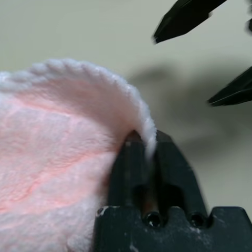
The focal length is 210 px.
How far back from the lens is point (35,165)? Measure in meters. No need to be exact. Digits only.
0.12
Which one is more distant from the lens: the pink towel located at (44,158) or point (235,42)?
point (235,42)
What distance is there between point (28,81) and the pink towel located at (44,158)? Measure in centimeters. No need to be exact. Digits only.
5
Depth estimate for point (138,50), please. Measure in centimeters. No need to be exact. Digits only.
21
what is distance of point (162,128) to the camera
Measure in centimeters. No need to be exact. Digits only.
17
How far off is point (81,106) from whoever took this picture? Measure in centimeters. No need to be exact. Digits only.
13
